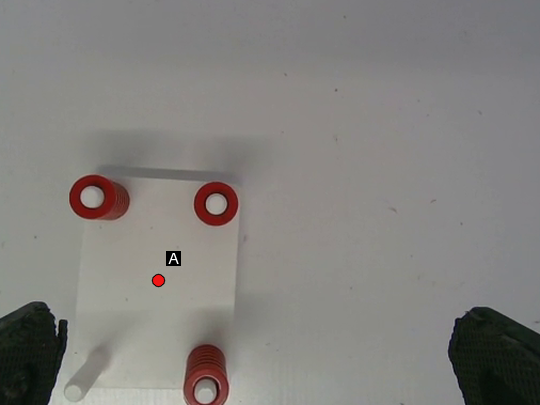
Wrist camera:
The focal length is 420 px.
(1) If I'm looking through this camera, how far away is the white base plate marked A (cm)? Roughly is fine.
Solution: Approximately 32 cm.
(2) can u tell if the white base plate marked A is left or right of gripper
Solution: Left.
